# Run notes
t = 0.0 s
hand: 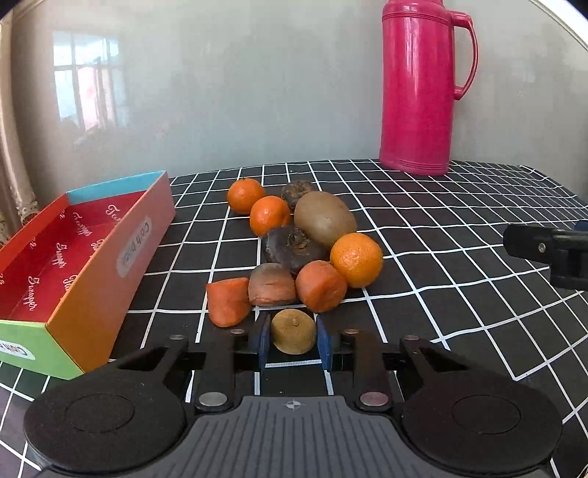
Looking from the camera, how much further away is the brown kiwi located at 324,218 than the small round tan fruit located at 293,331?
70 millimeters
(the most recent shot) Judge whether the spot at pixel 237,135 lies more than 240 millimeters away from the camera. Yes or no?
yes
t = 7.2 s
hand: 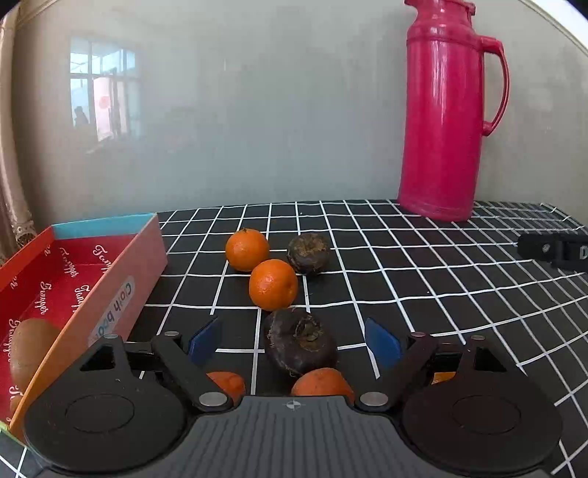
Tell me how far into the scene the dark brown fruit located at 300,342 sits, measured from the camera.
156 millimeters
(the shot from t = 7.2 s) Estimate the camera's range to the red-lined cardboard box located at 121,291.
179 millimeters
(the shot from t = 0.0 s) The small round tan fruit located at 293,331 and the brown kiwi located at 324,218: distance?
103 millimeters
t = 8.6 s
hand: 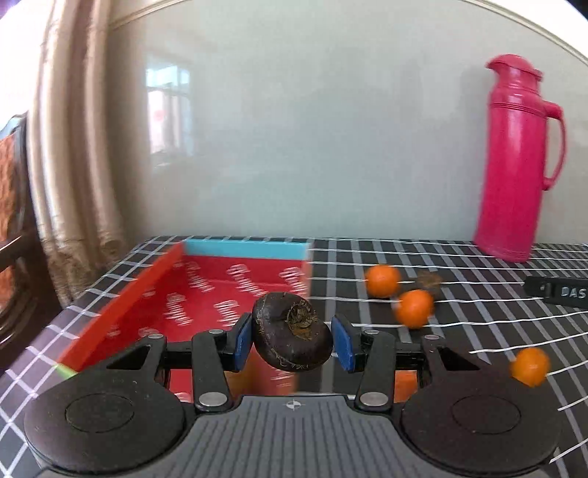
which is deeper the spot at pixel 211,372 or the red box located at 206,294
the red box located at 206,294
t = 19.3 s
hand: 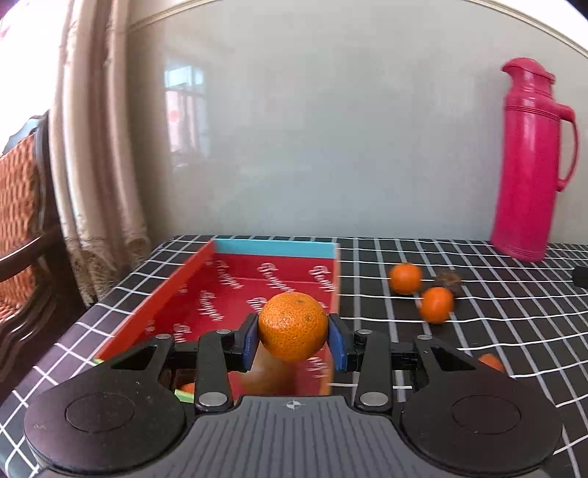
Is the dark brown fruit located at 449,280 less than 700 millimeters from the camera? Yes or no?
yes
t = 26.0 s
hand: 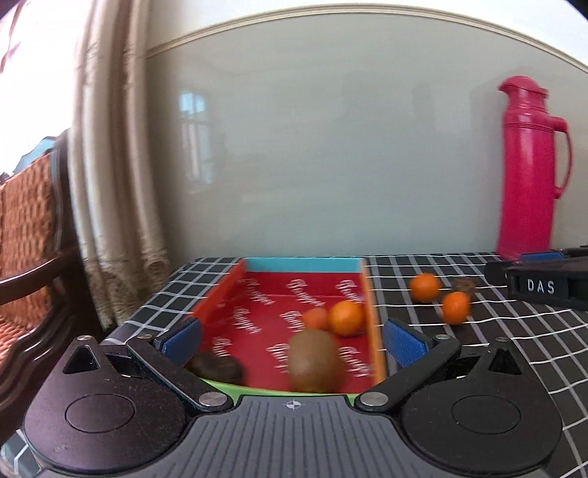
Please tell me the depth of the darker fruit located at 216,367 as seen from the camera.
215 millimeters
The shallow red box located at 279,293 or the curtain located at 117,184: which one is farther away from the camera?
the curtain
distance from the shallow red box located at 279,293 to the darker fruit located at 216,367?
193 millimeters
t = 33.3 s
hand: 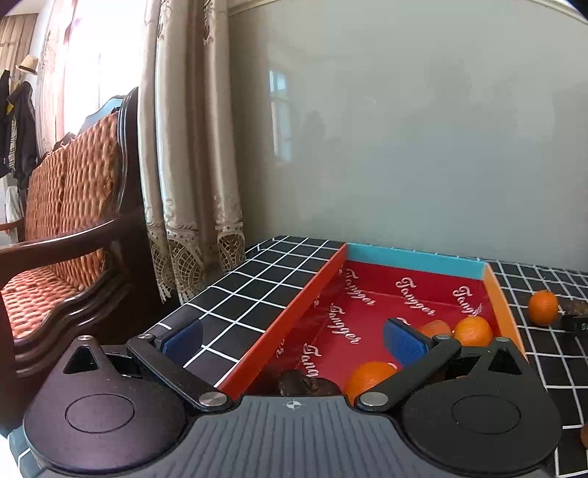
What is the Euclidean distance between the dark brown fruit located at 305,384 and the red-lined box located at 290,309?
57 millimeters
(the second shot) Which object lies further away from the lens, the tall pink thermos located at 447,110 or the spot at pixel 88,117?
the spot at pixel 88,117
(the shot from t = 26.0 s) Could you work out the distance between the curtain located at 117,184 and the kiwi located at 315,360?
557 millimeters
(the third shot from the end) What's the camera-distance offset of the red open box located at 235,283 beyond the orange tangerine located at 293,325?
249 millimeters
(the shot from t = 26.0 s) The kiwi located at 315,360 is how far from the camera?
204 millimeters
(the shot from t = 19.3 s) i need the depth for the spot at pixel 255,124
492 millimeters
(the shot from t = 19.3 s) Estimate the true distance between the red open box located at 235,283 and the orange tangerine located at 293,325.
262 millimeters
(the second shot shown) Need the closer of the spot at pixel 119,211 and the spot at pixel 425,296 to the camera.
the spot at pixel 425,296
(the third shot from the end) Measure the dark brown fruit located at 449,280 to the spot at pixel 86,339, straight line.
459 millimeters
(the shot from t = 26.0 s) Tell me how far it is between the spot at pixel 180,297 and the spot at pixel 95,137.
390 millimeters
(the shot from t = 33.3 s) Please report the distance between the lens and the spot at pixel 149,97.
422 millimeters
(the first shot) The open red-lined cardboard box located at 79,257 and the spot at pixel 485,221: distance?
489 millimeters
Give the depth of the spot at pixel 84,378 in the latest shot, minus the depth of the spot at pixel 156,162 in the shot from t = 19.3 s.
-497 millimeters
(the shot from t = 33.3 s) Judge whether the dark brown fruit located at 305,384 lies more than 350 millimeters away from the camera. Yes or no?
no
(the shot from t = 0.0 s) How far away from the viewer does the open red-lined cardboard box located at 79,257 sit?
242 millimeters
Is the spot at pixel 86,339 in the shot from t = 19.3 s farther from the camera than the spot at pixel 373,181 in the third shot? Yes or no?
no
